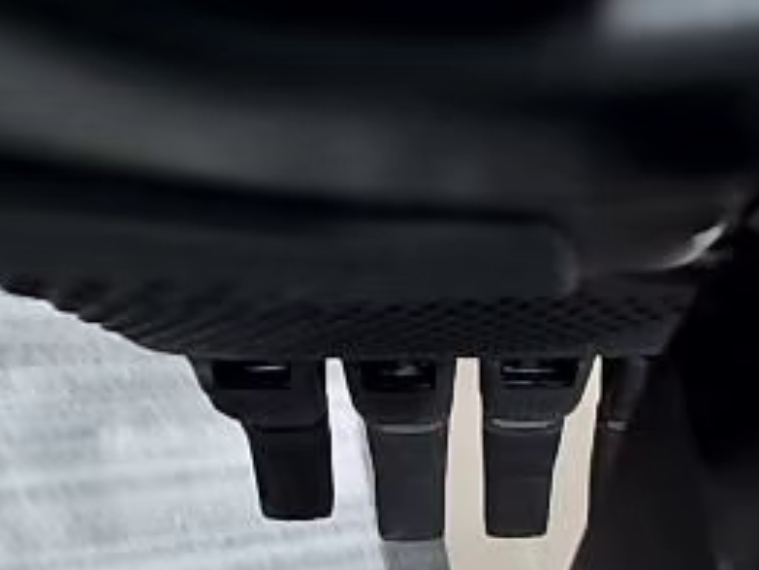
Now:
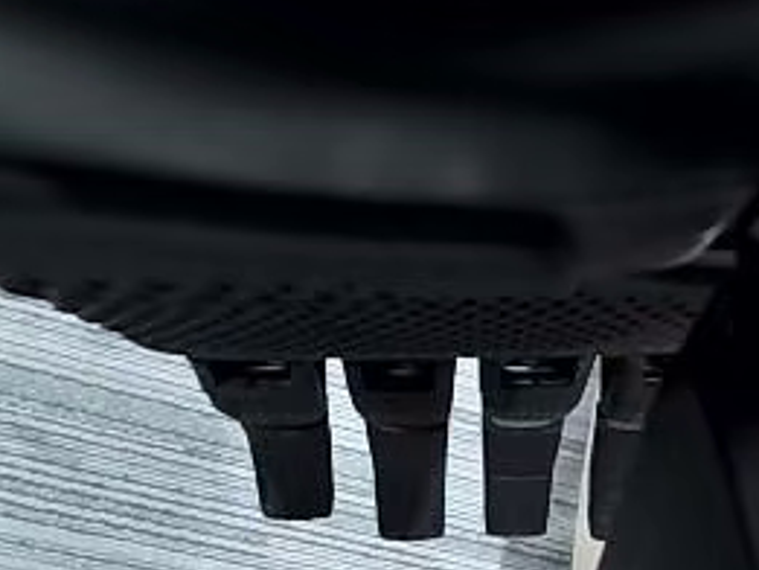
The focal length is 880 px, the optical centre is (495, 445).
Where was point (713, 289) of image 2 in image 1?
on the gripper
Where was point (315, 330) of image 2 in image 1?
on the gripper
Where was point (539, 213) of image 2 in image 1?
on the gripper
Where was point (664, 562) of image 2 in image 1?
on the gripper
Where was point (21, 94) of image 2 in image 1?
on the gripper
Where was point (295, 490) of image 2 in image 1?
on the gripper
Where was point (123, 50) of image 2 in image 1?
on the gripper
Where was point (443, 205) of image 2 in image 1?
on the gripper
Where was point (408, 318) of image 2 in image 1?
on the gripper
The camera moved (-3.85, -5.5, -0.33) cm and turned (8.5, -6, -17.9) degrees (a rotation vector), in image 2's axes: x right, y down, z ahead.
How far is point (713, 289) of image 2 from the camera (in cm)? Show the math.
Match in image 1: it moves with the camera, so can't triangulate
Estimated depth ≈ 7.4 cm
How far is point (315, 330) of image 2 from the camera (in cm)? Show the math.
Match in image 1: it moves with the camera, so can't triangulate
Estimated depth ≈ 8.6 cm
